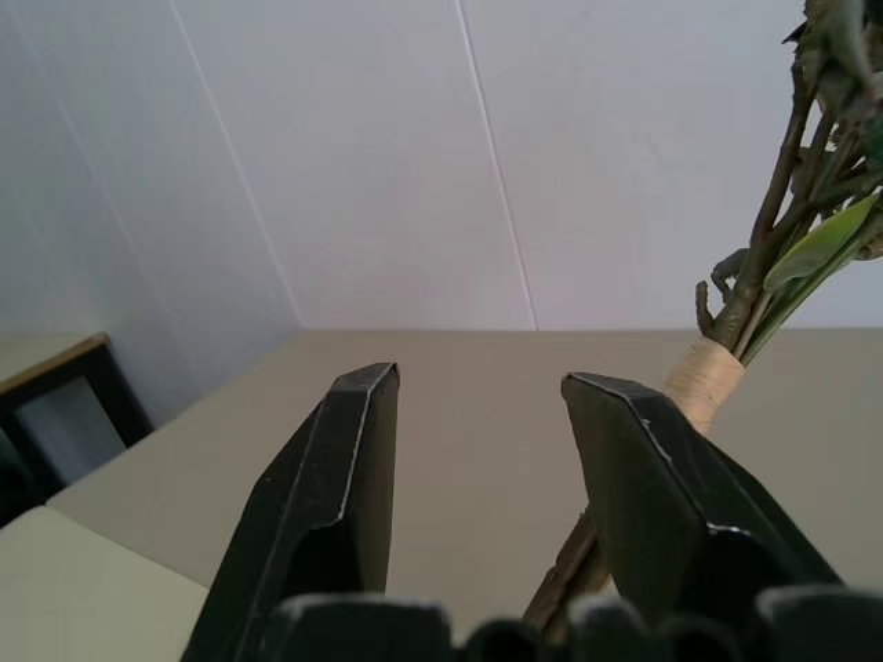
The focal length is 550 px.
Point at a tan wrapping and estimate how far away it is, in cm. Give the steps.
Location: (704, 379)
Opposite edges: (676, 367), (724, 398)
Size in the image = sqrt((724 - 676)^2 + (398 - 367)^2) = 57 px
True size: about 1.1 cm
Depth = focal length * true size / size in the image = 550 * 1.1 / 57 = 10.6 cm
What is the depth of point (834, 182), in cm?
10.3
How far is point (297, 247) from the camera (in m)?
0.81
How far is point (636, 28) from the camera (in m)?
0.46
